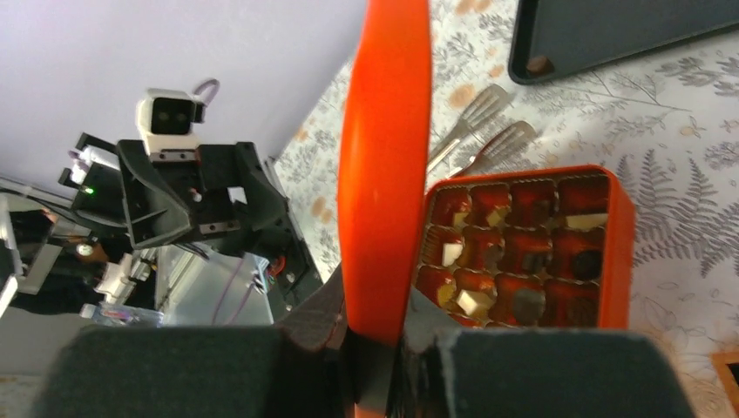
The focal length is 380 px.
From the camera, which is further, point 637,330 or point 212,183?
point 212,183

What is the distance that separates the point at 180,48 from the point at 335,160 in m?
0.377

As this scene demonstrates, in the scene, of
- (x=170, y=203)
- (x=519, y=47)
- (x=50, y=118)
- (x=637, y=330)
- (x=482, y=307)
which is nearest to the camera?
(x=637, y=330)

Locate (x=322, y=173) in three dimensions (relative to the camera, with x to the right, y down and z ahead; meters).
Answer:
(-0.094, -0.074, 0.703)

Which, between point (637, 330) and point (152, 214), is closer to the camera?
point (637, 330)

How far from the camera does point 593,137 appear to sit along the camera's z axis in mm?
364

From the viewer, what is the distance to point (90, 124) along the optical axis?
728 millimetres

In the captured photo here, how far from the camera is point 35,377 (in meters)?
1.908

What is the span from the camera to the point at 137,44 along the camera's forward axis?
69.0 centimetres

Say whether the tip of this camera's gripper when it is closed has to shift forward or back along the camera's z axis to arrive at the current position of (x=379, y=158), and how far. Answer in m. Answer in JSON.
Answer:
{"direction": "back", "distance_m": 0.090}

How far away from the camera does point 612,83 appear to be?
370mm

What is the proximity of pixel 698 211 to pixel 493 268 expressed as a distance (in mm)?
162

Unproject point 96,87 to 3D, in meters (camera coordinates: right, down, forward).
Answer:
(-0.520, -0.237, 0.700)

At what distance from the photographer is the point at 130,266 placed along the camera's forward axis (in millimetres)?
1384

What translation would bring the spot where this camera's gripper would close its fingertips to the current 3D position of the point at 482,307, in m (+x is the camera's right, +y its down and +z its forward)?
(0.101, 0.068, 0.195)

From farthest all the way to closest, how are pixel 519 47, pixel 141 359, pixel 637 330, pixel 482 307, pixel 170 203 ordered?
pixel 519 47
pixel 482 307
pixel 170 203
pixel 637 330
pixel 141 359

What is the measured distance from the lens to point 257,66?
2.596ft

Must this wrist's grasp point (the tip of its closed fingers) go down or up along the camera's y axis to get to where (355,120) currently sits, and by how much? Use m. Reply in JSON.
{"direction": "up", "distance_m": 0.033}

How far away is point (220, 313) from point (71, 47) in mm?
559

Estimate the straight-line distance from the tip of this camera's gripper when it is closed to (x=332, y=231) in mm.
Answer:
466

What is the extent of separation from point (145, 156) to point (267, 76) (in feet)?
1.738

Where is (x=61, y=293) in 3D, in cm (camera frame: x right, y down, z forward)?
(-113.1, 29.2, 135.2)

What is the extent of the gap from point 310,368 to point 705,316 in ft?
1.078

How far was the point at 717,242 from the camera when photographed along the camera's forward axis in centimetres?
27.0

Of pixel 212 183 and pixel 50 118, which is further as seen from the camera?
pixel 50 118

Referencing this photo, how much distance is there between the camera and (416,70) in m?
0.061
